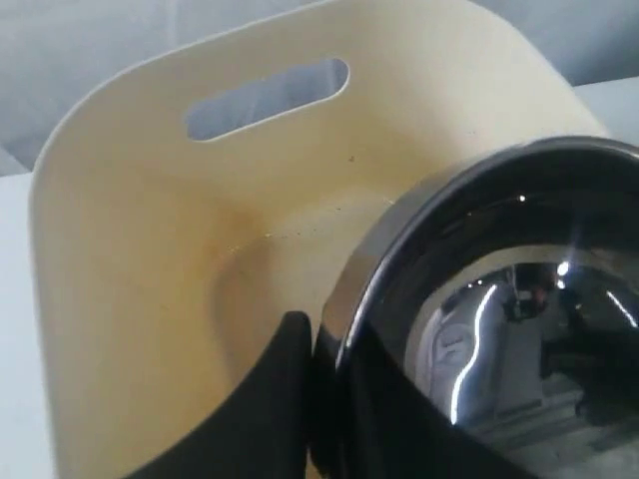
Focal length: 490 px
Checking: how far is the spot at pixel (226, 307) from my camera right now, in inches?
11 in
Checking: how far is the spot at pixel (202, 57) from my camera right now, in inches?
7 in
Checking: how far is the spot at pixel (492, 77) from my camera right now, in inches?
7 in
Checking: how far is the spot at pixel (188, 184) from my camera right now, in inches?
9 in
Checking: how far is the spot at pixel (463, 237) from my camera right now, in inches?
5 in
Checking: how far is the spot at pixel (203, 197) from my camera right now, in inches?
10 in
